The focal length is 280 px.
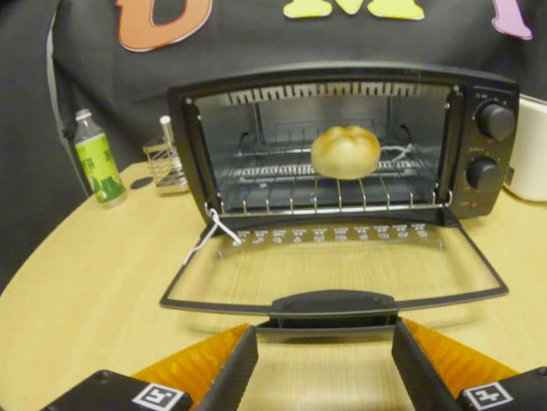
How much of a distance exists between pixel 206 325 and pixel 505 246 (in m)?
0.317

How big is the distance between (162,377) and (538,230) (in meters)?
0.402

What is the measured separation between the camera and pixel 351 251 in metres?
0.268

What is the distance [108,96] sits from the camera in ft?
1.992

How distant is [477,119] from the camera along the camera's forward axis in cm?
19.1

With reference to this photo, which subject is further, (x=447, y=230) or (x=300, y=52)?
(x=300, y=52)

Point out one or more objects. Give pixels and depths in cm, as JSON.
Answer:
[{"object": "toaster oven", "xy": [481, 147], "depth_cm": 20.6}]

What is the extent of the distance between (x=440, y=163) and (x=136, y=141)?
70.6 cm

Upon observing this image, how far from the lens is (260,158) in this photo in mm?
415

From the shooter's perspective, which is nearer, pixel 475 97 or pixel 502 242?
pixel 475 97

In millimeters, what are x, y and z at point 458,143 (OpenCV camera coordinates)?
(168, -72, 215)

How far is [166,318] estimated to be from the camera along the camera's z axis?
22.4 cm

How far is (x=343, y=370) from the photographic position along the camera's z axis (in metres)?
0.156

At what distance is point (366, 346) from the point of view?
16.9 centimetres

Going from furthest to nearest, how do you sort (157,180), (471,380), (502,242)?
(157,180)
(502,242)
(471,380)

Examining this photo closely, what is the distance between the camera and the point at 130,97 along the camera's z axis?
0.611 m

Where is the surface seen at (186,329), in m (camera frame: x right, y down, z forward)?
(-0.079, 0.117, 0.210)

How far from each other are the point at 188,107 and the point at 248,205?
0.440 feet
